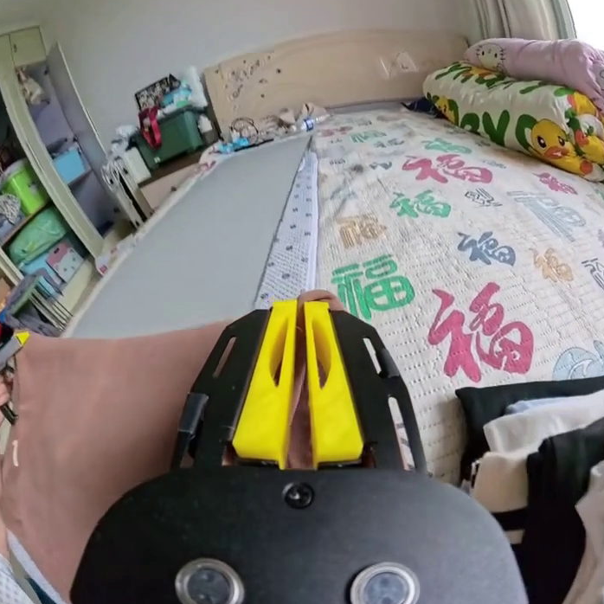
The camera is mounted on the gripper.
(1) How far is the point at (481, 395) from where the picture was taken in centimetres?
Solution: 16.2 cm
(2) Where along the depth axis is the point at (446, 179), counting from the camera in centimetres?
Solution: 44.6 cm
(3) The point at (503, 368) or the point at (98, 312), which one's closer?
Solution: the point at (503, 368)
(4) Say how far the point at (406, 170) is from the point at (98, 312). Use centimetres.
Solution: 78.0 cm
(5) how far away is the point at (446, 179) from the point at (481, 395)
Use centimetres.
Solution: 47.7 cm
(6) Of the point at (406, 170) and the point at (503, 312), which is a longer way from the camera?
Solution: the point at (406, 170)
